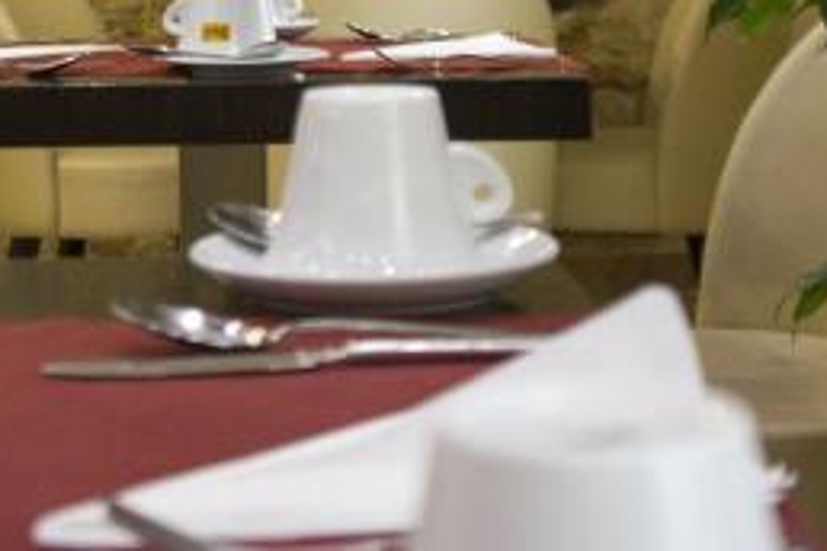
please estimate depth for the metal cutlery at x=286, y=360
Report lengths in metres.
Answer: About 1.4m from the camera.
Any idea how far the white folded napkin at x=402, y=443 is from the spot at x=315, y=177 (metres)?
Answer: roughly 0.3m
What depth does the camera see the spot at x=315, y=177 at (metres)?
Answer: 1.5m or so.
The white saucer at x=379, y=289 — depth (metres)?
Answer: Maybe 1.5m.
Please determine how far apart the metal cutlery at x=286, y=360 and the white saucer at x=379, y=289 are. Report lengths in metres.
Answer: They're about 0.1m apart.
